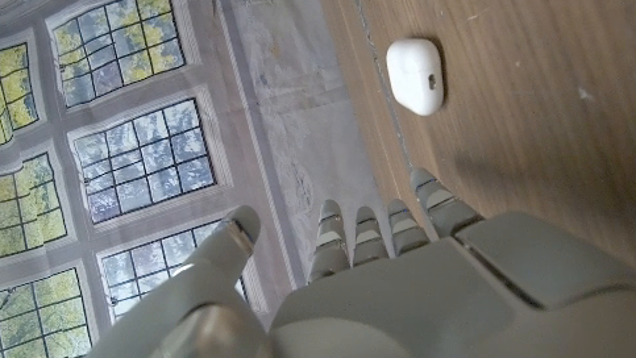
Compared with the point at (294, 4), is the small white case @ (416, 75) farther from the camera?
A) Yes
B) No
B) No
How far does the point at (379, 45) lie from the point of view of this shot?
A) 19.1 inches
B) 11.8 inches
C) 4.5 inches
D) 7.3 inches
B) 11.8 inches
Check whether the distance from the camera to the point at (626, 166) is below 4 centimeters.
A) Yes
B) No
B) No
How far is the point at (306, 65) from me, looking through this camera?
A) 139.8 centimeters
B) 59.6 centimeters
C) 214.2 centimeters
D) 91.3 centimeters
B) 59.6 centimeters
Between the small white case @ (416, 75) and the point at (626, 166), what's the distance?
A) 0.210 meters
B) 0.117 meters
B) 0.117 meters
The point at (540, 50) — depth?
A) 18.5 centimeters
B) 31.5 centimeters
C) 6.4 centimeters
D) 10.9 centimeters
D) 10.9 centimeters
